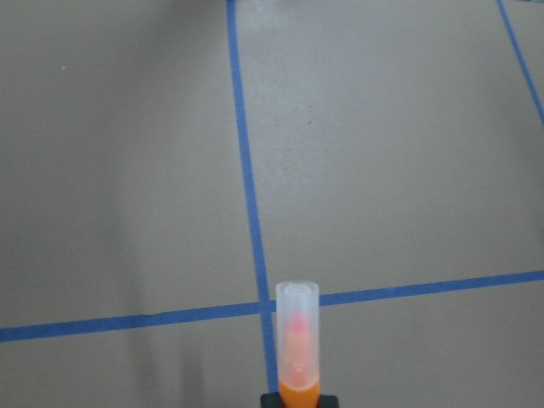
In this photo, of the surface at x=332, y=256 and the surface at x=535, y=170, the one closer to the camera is the surface at x=332, y=256.
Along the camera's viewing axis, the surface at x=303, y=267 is 37.0 cm out.
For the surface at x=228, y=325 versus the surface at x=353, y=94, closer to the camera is the surface at x=228, y=325.
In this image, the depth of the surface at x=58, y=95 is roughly 37.6 cm.
